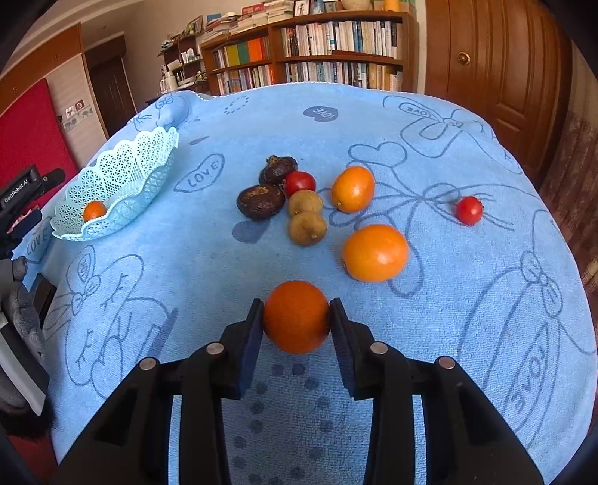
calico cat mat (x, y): calico cat mat not found
depth reading for point (457, 278): 14.1 cm
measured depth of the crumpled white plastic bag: not in the image
can see the pale green lattice basket: yes
